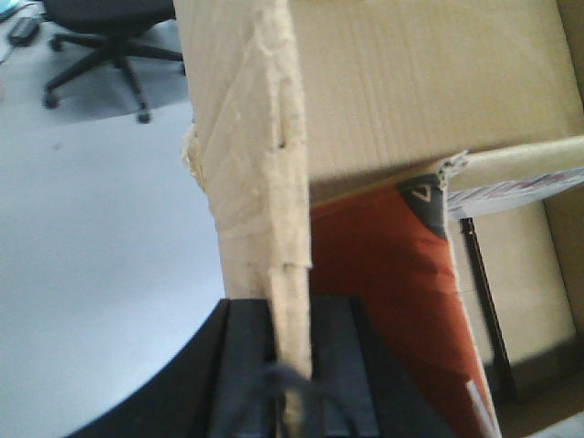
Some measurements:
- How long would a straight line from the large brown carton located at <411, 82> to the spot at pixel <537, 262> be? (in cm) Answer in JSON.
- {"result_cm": 16.6}
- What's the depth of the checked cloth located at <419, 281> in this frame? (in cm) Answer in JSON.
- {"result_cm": null}
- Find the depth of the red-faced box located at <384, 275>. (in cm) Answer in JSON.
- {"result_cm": 19.9}
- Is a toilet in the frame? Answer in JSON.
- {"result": false}
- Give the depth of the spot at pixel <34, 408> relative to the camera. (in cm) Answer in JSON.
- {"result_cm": 115.4}
